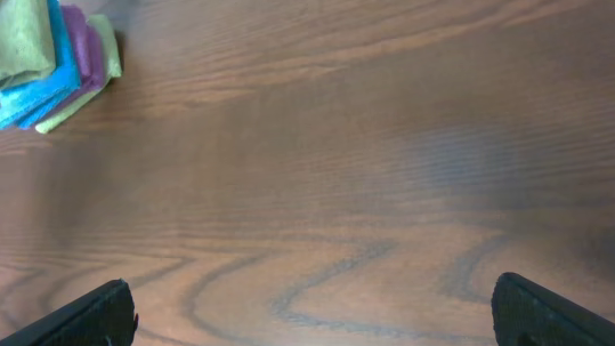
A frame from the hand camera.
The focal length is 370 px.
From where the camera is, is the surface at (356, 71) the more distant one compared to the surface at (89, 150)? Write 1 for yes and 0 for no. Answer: 0
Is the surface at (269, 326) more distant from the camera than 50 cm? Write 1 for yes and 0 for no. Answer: 0
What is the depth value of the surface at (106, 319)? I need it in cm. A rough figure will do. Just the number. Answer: 9
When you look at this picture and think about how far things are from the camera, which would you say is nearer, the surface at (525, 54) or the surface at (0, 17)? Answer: surface at (525, 54)
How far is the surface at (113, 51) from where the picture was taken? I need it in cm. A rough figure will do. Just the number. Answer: 54
